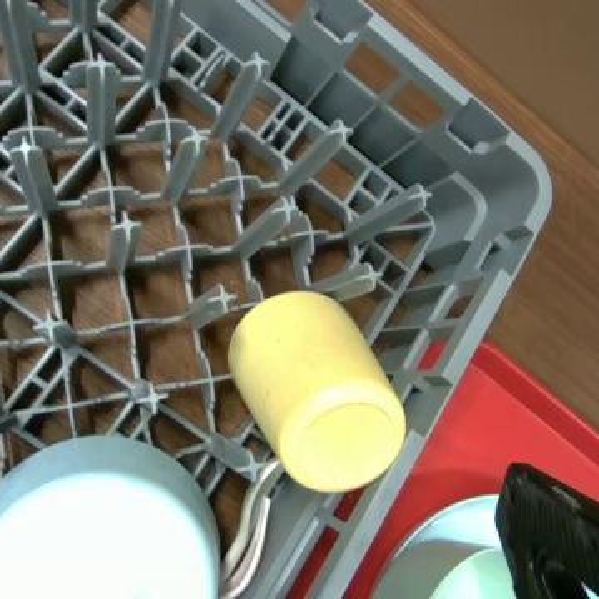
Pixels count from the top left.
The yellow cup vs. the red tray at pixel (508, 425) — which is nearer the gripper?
yellow cup
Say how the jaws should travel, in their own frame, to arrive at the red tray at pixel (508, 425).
right: 18.5 cm, then down: 16.9 cm, then forward: 22.6 cm
